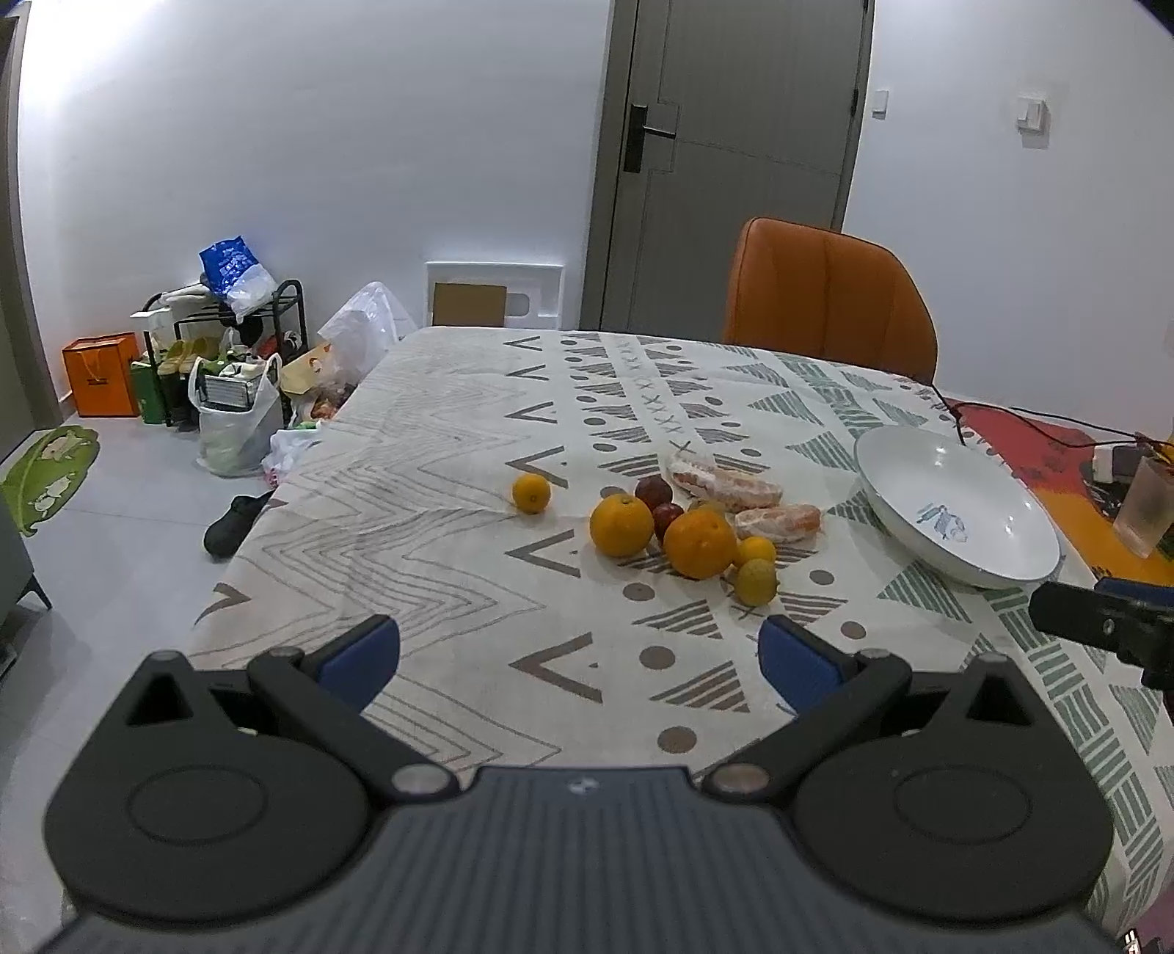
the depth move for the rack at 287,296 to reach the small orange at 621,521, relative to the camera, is closer
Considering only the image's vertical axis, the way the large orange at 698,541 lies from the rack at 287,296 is down.
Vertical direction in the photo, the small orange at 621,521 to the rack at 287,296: up.
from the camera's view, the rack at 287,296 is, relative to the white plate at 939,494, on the left.
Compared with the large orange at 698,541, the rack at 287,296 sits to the left in the photo.
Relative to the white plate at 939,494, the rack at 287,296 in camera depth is farther.
